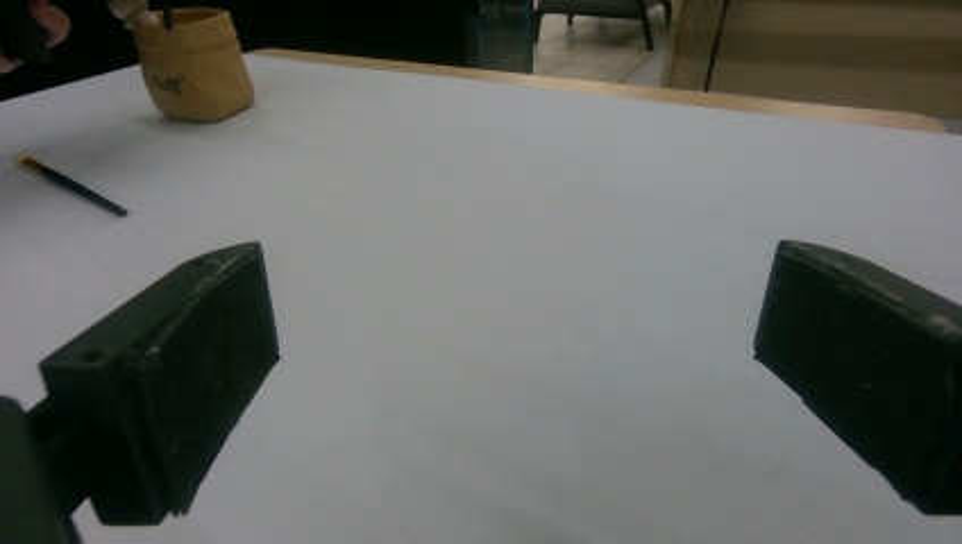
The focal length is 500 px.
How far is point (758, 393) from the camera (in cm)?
16.8
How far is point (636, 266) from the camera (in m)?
0.230
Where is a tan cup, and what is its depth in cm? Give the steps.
Pixel: (191, 62)
Opposite edges: (146, 80), (242, 52)
Span in pixels = sqrt((242 - 146)^2 + (80 - 52)^2) = 100 px
True span: about 8.0 cm
Distance from the camera = focal length * true span / span in pixels = 500 * 8.0 / 100 = 40.0 cm
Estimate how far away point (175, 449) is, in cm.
6.4
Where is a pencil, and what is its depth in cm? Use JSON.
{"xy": [91, 198], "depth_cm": 31.0}
